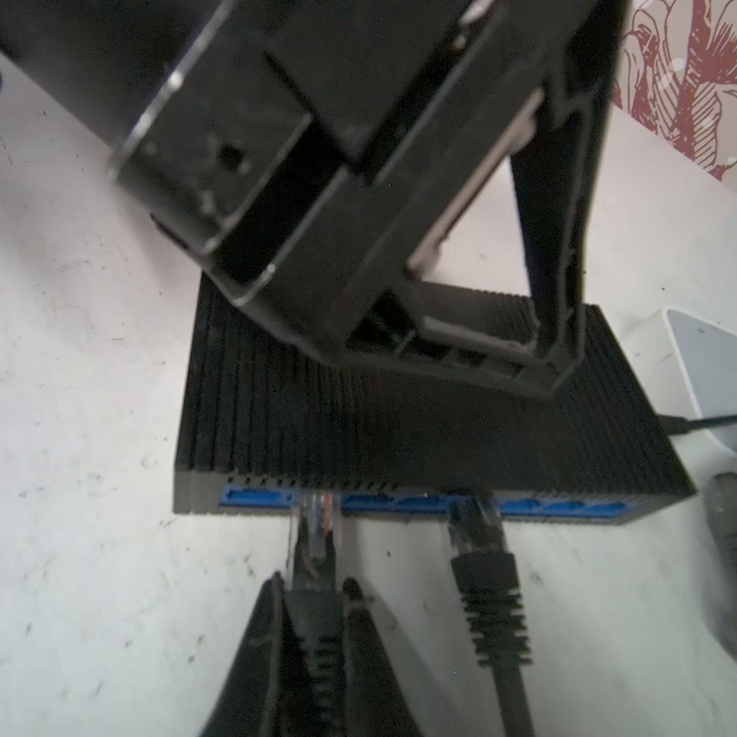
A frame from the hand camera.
- Gripper aimed at the switch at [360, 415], within 10 mm? Format: JSON
- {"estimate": false}
- What's the left-right, up-down, front-back correction to get the jaws on the plug? Give it in mm. Format: JSON Count left and up and forward as positive.
- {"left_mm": -2, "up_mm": 13, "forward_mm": 7}
- The switch — how far ahead of the fingertips along the approach axis? Give it in mm. Format: JSON
- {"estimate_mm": 27}
